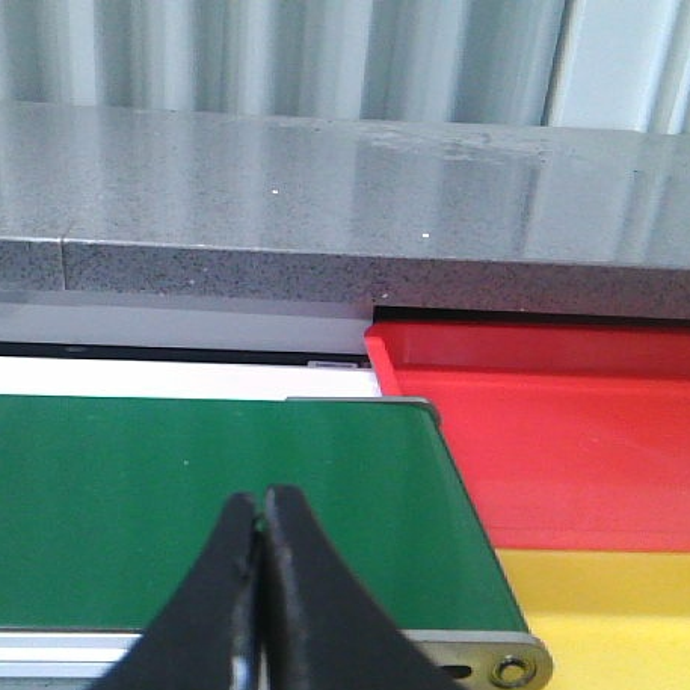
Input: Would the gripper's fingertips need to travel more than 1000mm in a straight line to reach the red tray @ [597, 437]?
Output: nope
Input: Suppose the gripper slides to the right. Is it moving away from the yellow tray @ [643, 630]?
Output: nope
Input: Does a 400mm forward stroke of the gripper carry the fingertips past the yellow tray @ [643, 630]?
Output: yep
